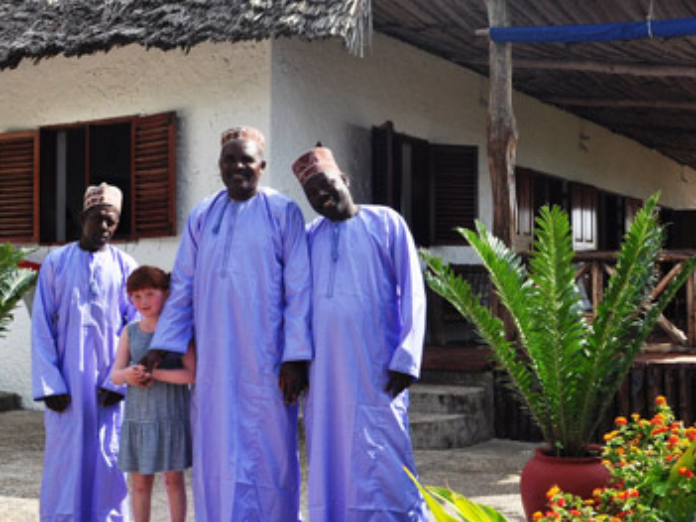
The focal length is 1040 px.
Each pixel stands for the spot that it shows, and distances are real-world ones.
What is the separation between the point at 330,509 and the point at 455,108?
692 centimetres

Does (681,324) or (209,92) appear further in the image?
(681,324)

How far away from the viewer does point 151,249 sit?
866 centimetres

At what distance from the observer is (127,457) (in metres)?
4.24

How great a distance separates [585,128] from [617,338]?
887 cm

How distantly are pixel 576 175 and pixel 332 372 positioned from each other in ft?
30.3

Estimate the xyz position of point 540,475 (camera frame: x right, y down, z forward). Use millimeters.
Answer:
(785, 875, 4248)

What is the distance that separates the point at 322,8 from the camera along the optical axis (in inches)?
272

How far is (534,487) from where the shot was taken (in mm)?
4275

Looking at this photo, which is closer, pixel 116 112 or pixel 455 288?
pixel 455 288

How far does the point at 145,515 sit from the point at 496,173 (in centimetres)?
394

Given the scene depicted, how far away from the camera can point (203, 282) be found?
13.9 ft

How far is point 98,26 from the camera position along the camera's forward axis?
25.9ft

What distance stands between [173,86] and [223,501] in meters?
5.14

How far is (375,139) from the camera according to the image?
921cm

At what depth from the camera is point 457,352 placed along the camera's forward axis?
29.4 feet

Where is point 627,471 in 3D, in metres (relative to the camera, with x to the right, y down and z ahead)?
(0.97, 0.73, 3.60)

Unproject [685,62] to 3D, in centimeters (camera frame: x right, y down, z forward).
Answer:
(293, -173, 903)

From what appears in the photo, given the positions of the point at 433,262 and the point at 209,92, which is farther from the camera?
the point at 209,92

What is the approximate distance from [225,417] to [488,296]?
486cm

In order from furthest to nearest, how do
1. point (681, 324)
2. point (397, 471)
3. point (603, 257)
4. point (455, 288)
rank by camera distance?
point (681, 324)
point (603, 257)
point (455, 288)
point (397, 471)

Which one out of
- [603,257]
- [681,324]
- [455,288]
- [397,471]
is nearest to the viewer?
[397,471]

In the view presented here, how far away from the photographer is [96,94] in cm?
903
